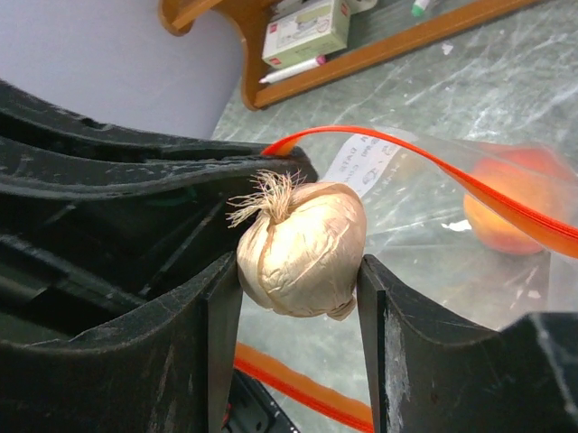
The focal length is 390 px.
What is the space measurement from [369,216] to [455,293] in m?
0.12

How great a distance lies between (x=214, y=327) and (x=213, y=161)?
6.3 cm

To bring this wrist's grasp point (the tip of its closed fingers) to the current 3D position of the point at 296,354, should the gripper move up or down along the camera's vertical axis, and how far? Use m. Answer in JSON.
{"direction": "down", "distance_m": 0.139}

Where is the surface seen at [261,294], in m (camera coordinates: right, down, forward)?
(-0.009, 0.026, 0.131)

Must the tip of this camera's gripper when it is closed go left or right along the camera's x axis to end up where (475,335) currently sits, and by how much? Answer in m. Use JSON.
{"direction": "right", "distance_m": 0.028}

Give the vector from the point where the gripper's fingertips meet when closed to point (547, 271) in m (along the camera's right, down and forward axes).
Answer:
(0.203, 0.027, 0.149)

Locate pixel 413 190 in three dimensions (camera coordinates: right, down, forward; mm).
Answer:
(127, -26, 391)

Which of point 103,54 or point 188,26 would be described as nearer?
point 188,26

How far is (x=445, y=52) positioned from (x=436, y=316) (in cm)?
39.3

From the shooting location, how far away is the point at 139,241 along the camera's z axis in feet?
0.47

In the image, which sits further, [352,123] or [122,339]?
[352,123]

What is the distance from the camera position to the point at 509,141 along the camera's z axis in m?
0.34

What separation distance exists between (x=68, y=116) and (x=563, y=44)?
38.4cm

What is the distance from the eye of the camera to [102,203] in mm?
127

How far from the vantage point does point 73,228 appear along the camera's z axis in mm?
126

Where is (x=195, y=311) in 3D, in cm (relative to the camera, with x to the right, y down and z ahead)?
(-2.1, 2.2, 9.2)

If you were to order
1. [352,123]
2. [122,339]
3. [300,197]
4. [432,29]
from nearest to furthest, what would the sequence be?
[122,339] → [300,197] → [432,29] → [352,123]

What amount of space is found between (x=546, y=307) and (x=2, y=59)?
606 mm

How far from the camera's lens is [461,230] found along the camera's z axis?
0.35m

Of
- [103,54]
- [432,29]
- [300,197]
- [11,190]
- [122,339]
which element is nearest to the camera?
[122,339]

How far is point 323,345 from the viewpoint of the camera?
0.42 m

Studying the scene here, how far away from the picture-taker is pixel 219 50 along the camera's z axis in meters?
0.61

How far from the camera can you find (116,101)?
21.89 inches

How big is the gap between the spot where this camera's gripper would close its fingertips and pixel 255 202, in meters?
0.03

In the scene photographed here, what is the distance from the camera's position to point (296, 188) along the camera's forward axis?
0.14 metres

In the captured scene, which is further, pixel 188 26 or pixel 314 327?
pixel 188 26

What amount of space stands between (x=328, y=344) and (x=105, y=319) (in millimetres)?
322
